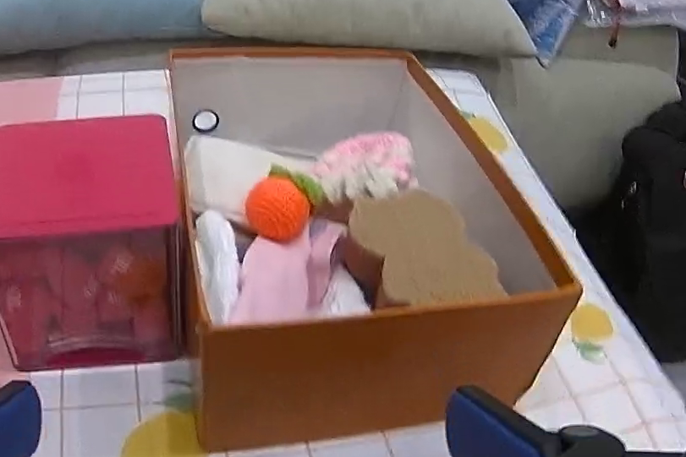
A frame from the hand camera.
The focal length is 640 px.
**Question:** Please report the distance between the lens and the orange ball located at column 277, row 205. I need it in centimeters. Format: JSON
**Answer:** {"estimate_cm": 39.8}

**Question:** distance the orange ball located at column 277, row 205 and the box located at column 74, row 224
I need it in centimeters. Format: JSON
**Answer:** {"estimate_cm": 13.0}

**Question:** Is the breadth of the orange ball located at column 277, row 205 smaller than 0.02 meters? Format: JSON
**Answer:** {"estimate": false}

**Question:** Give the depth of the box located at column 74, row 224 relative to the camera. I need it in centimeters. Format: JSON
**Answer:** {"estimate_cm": 33.0}

